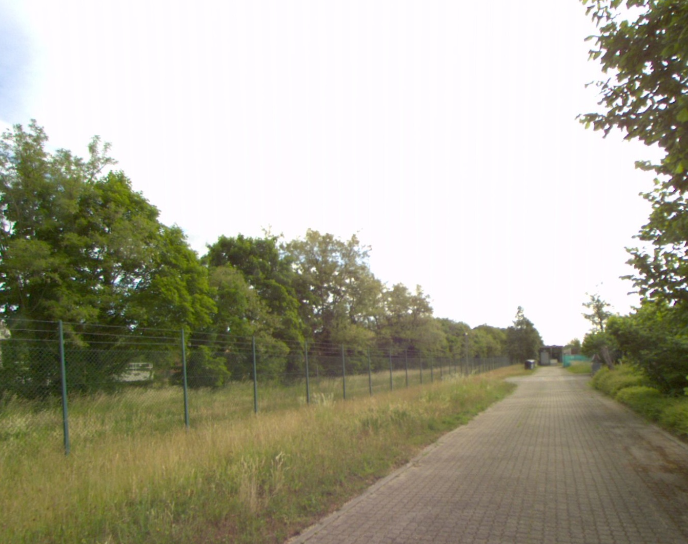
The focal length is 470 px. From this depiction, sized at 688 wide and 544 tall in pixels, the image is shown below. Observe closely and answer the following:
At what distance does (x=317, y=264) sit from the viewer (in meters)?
47.9

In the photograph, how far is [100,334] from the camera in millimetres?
21389

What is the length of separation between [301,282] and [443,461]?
35.8m

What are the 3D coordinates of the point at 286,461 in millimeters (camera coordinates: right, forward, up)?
(-874, 6794, -2858)

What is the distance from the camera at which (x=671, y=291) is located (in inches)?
280

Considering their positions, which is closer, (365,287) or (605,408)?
(605,408)

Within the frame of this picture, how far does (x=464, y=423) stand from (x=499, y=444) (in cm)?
298

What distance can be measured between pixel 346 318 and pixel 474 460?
125ft

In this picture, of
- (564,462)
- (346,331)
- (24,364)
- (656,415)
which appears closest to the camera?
(564,462)

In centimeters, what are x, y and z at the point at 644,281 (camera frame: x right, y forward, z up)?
(484, 718, -13)

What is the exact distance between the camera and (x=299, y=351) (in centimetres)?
3812

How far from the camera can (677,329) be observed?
6.71m

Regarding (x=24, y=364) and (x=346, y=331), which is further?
(x=346, y=331)

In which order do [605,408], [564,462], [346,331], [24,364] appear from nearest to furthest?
[564,462]
[605,408]
[24,364]
[346,331]

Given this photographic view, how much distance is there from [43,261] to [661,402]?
2317 centimetres

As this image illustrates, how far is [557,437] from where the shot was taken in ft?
30.0

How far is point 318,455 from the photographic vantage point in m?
6.13

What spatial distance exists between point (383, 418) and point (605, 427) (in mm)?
5425

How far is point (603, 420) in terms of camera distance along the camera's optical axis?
11.2m

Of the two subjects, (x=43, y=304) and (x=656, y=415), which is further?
(x=43, y=304)

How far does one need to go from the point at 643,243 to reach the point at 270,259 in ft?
111

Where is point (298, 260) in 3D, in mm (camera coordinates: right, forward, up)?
(-3895, 43864, 871)

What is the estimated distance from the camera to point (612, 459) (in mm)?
6833
